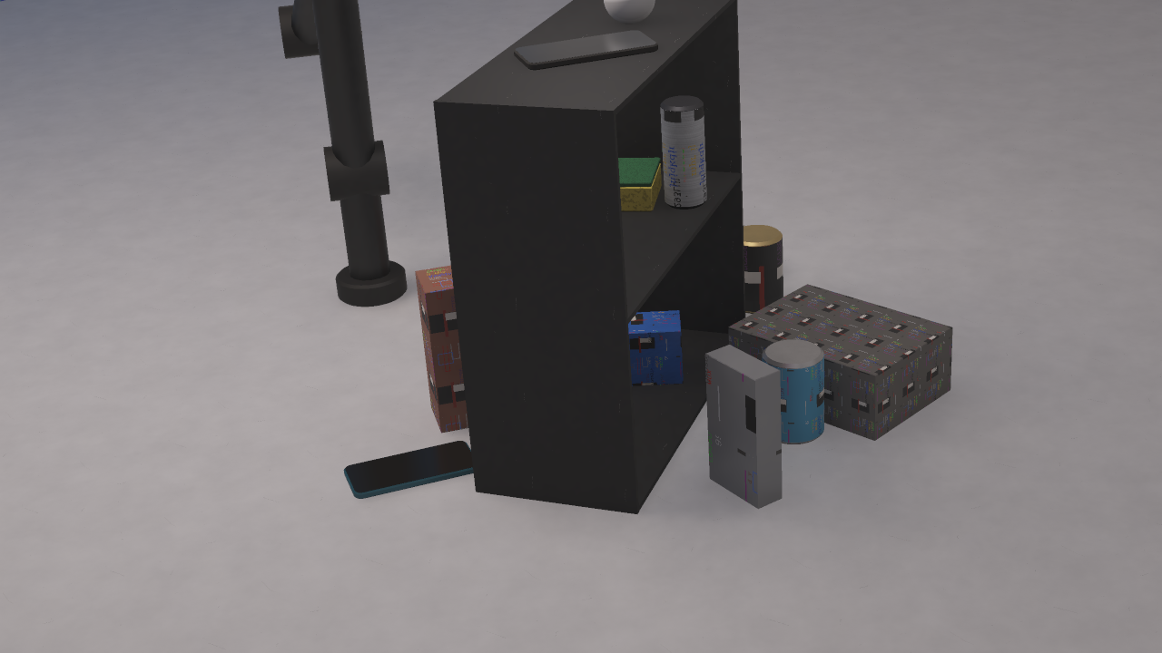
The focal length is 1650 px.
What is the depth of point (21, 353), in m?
2.39
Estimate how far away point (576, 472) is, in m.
1.89
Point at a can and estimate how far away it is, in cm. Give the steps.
Location: (799, 388)
Edges: (793, 339), (793, 443)
Apparent span = 443 − 339 = 104 px
Real span ≈ 12.6 cm
Distance = focal length × real span / apparent span = 1650 × 12.6 / 104 = 199.9 cm
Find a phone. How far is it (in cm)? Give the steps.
Location: (585, 50)
Edges: (519, 59), (652, 39)
Apparent span = √((652 − 519)² + (59 − 39)²) = 134 px
Real span ≈ 15.5 cm
Distance = focal length × real span / apparent span = 1650 × 15.5 / 134 = 190.9 cm
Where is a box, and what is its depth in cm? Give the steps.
Location: (744, 425)
Edges: (742, 352), (745, 499)
Apparent span = √((745 − 742)² + (499 − 352)²) = 147 px
Real span ≈ 17.4 cm
Distance = focal length × real span / apparent span = 1650 × 17.4 / 147 = 195.3 cm
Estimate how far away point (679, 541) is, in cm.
182.4
